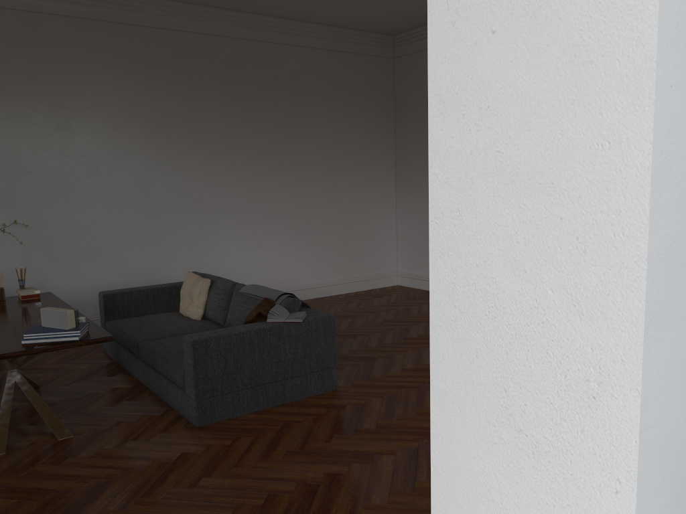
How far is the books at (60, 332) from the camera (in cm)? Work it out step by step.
Edges: (25, 333), (88, 328)
Real size ≈ 42.2 cm
Size in pixels = √((88 − 25)² + (333 − 328)²) = 63 px
Focal length ≈ 590 px
Depth = focal length × real size ÷ size in pixels = 590 × 42.2 ÷ 63 = 395.2 cm
